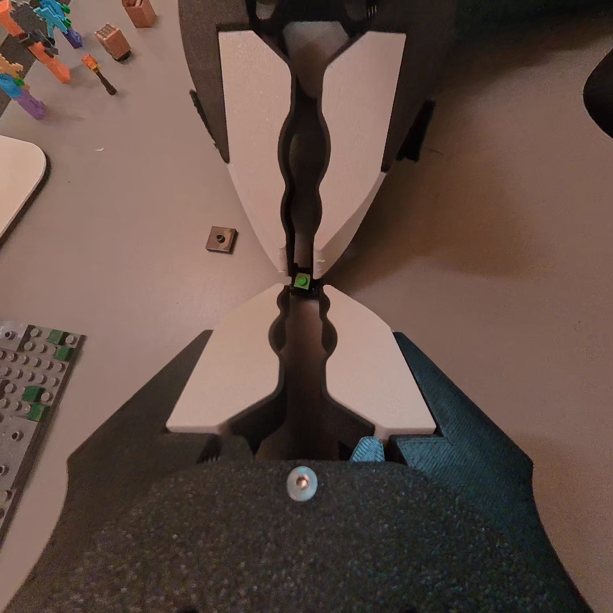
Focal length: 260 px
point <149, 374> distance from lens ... 0.145 metres
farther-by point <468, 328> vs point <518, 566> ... 0.096 metres
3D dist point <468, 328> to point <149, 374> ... 0.177 metres
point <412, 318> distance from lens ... 0.140 metres
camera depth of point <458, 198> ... 0.156 metres
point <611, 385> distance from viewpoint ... 0.123 metres
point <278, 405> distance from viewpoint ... 0.073 metres
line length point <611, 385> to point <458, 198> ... 0.121 metres
